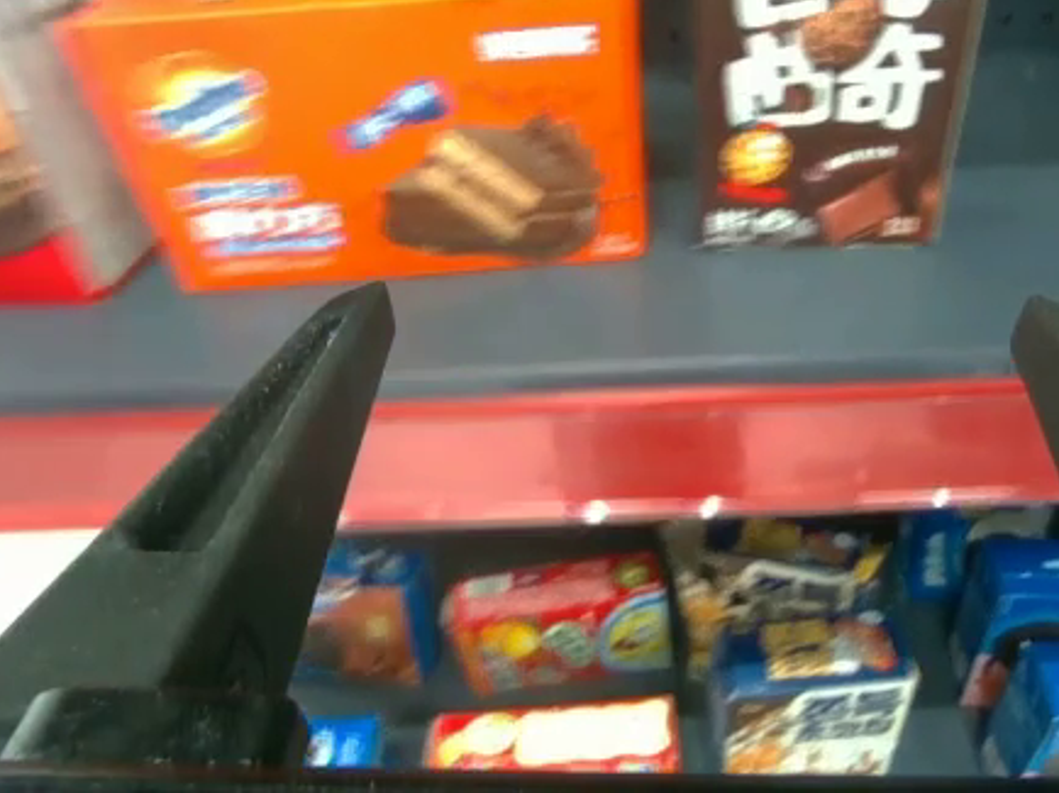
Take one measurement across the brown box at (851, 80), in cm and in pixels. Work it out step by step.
Real size ≈ 8.5 cm
Edges: (699, 80), (967, 80)
Size in the image = 967 − 699 = 268 px
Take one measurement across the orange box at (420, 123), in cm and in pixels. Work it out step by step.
Real size ≈ 17.0 cm
Edges: (114, 142), (640, 111)
Size in the image = √((640 − 114)² + (142 − 111)²) = 527 px
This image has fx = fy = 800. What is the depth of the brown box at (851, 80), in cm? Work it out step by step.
Depth = focal length × real size / size in the image = 800 × 8.5 / 268 = 25.4 cm
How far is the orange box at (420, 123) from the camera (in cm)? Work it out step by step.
Depth = focal length × real size / size in the image = 800 × 17.0 / 527 = 25.8 cm
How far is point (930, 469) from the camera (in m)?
0.244
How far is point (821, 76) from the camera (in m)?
0.252
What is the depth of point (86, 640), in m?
0.068
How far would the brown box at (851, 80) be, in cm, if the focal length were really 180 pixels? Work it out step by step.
Depth = focal length × real size / size in the image = 180 × 8.5 / 268 = 5.7 cm
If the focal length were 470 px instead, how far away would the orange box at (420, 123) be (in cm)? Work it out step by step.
Depth = focal length × real size / size in the image = 470 × 17.0 / 527 = 15.2 cm
